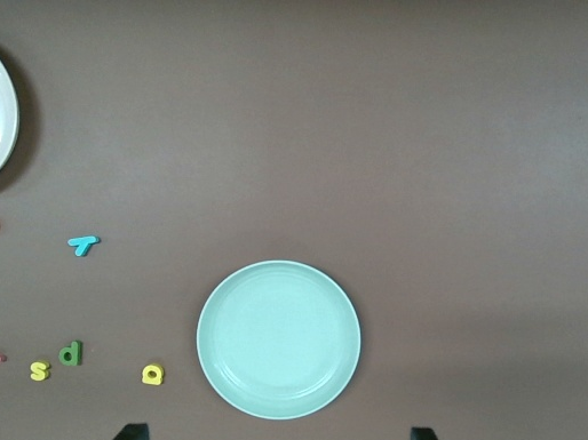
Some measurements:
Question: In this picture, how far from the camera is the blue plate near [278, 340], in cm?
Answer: approximately 55.8 centimeters

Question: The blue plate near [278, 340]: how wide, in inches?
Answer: approximately 7.8 inches

